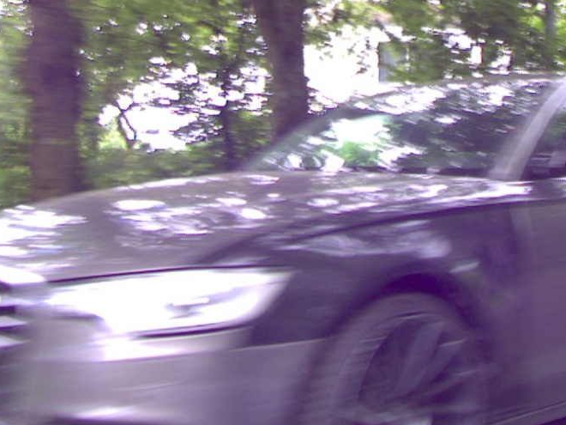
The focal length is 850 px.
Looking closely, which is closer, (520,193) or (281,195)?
(281,195)

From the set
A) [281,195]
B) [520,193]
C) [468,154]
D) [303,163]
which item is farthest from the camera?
[303,163]

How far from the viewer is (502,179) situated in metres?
2.74

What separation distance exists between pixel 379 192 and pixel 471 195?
0.88 ft

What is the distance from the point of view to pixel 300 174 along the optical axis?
2.75 m

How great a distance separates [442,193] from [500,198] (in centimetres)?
20

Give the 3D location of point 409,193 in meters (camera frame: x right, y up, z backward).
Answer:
(0.36, 0.06, -2.46)

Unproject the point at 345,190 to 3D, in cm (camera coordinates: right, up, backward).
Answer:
(18, 7, -248)

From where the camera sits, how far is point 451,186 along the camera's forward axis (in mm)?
2599

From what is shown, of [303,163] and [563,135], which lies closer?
[563,135]

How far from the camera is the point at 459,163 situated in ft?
9.93

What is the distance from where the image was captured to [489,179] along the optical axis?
2.70 meters

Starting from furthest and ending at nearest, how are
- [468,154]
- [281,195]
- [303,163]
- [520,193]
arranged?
[303,163] > [468,154] > [520,193] > [281,195]

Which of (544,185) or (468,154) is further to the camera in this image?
(468,154)

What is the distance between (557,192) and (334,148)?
0.95 m

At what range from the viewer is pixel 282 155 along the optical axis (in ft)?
12.7

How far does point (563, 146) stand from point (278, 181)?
3.32ft

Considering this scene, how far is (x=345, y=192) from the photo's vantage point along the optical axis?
97.7 inches

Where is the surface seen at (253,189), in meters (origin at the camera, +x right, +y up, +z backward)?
(-0.09, 0.07, -2.59)

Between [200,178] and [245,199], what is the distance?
515 mm

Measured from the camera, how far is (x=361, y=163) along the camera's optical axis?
3.16 m

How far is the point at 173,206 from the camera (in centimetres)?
246

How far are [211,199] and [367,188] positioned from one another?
1.55 feet
